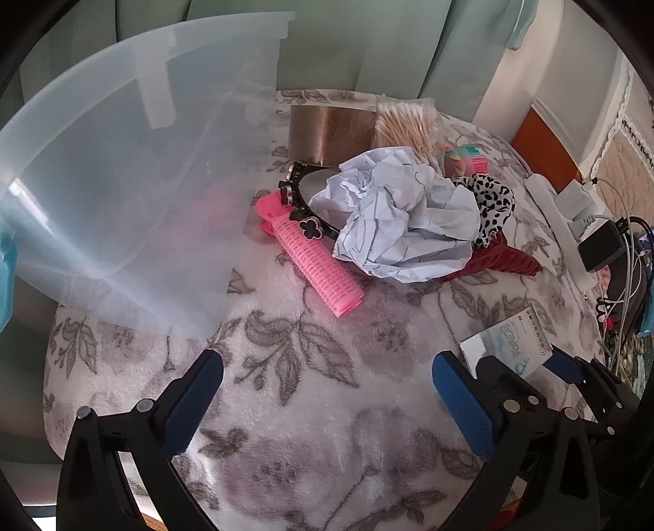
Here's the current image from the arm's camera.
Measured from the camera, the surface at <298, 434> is 117 millimetres away.
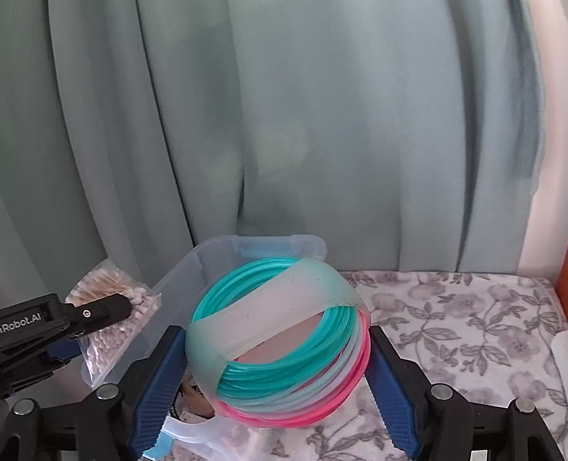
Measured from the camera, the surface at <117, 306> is 183 millimetres away.
